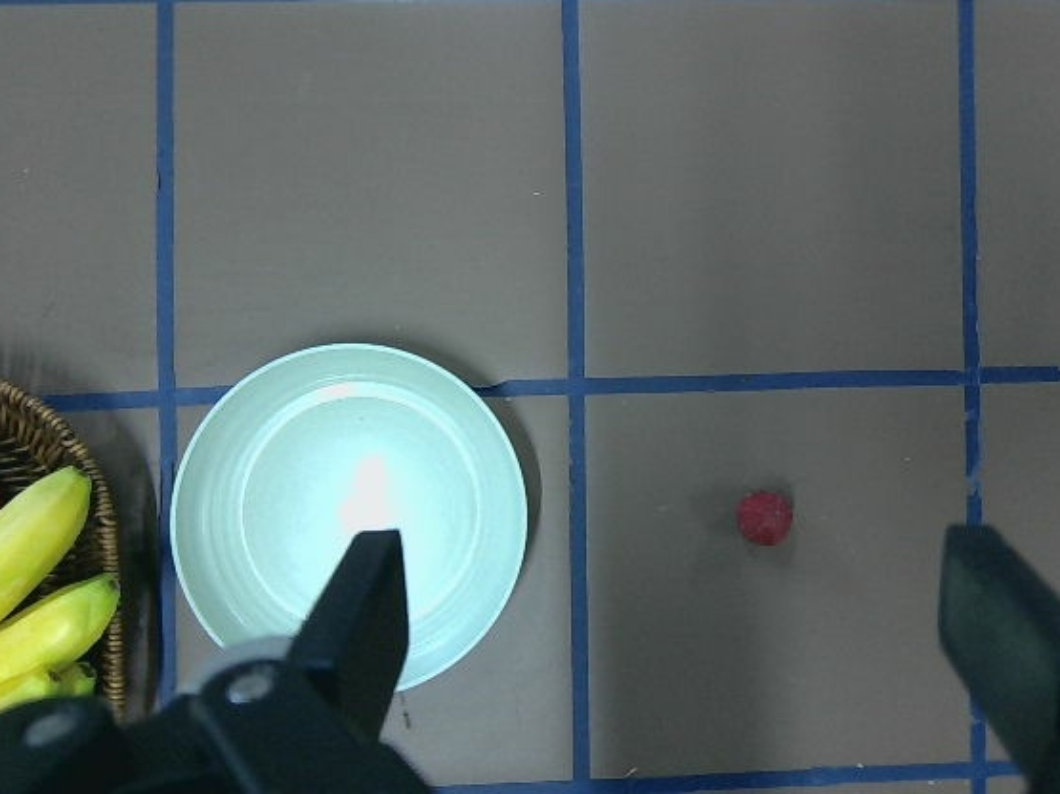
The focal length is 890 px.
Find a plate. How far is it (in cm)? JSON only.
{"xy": [339, 441], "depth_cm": 51.3}
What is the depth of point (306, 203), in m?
0.518
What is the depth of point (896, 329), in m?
0.531
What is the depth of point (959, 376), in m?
0.533
